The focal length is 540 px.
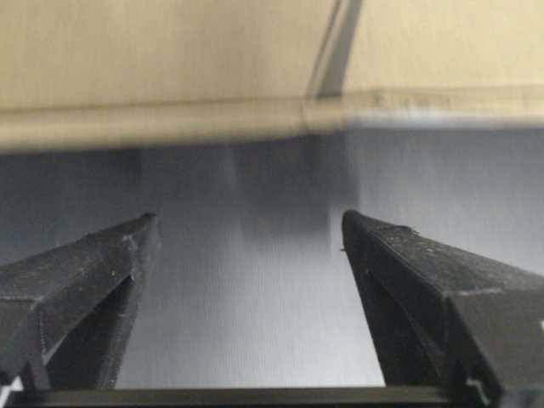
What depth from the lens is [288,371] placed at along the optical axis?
171 millimetres

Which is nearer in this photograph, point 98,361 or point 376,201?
point 98,361

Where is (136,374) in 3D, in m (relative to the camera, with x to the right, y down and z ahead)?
(-0.039, 0.054, 0.169)

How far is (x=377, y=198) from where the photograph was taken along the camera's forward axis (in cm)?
16.7

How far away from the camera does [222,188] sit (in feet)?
0.542

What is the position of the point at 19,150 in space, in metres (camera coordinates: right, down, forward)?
(-0.073, -0.015, 0.163)

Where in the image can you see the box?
(170, 51)

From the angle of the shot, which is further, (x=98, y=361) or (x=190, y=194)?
(x=190, y=194)

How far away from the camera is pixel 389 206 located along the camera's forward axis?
0.168 m

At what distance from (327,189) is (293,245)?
20mm

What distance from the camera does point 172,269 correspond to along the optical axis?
0.167m

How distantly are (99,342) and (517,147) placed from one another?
5.29 inches

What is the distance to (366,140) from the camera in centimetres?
16.5

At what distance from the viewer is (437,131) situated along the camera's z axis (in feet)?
0.545

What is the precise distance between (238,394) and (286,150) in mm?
96

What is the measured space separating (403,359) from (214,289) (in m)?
0.066

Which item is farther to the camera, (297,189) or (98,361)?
(297,189)

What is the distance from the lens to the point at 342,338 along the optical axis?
0.171m
